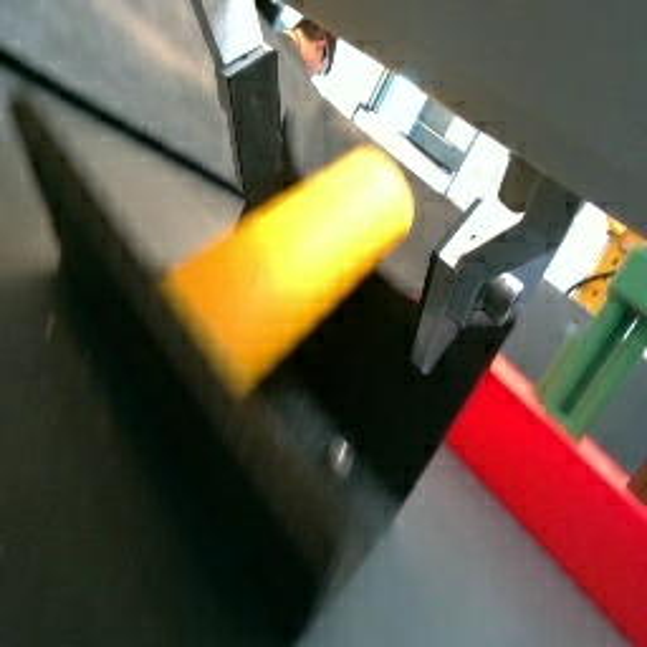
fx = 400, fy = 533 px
Question: what is distance of the spot at (150, 309) to the camera
Roughly is fine.
Answer: 9 cm

Question: How far does the spot at (137, 92) lie from the point of view of this shot? Roughly is fine.
Answer: 31 cm

Question: How big is the depth gap between the spot at (415, 157) and the spot at (137, 228)? Roughly is fine.
Answer: 220 cm

